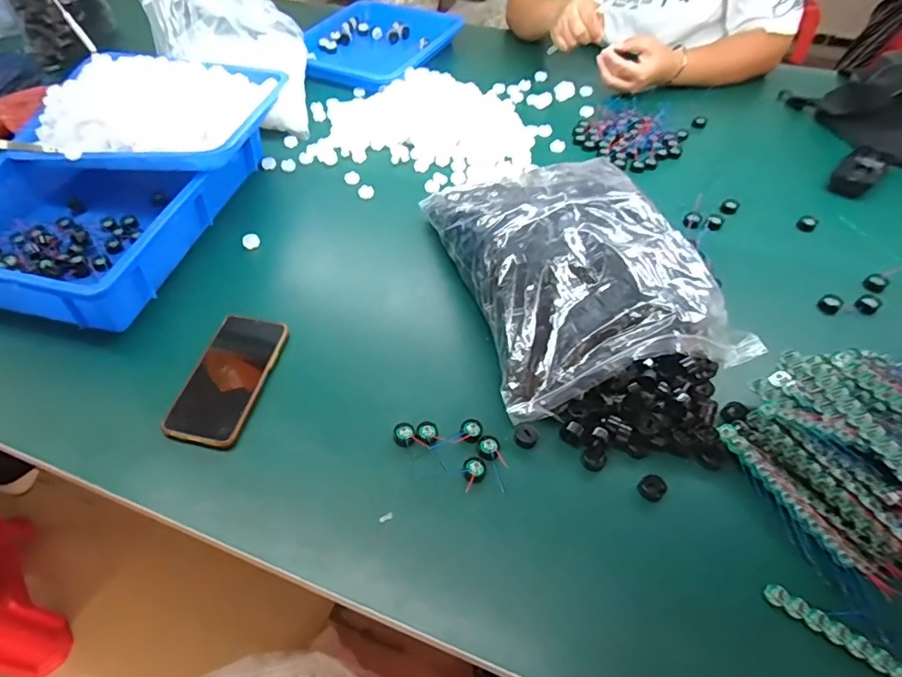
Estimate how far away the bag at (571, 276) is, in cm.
55.6
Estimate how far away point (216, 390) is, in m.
0.525
